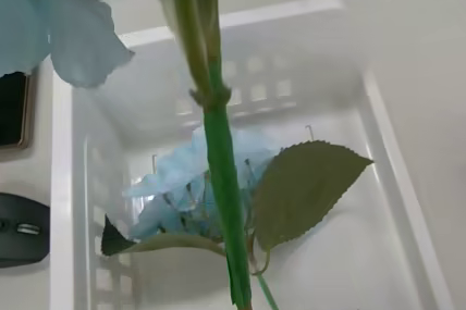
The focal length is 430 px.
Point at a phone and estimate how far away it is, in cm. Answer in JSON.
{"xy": [16, 96], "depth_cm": 46.7}
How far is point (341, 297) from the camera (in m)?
0.36
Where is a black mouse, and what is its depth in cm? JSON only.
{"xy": [24, 232], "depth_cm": 39.0}
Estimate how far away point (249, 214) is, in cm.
33.7
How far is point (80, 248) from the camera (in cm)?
29.5
